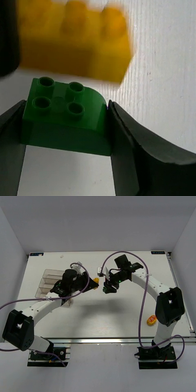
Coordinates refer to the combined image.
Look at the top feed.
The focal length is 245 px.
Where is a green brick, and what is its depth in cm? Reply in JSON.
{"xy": [63, 117], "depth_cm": 12.0}
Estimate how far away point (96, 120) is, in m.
0.123
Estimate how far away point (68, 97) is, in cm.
13.0
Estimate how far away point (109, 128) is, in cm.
12.9
